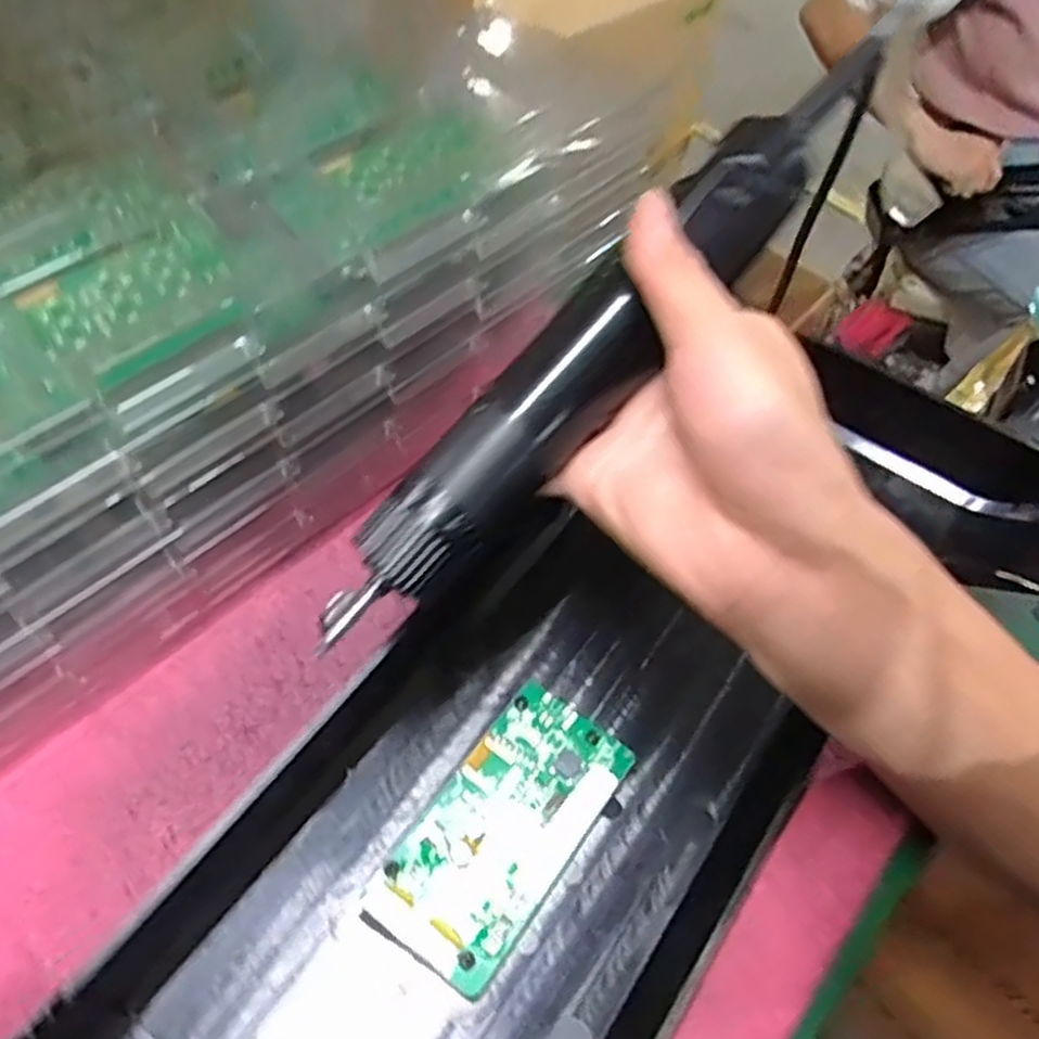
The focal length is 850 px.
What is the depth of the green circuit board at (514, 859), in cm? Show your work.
Endpoints: (583, 714), (415, 958)
Physical size: about 10.1 cm
Apparent size = sqrt((583 - 415)^2 + (958 - 714)^2) = 296 px
Depth = focal length * physical size / apparent size = 850 * 10.1 / 296 = 29.0 cm
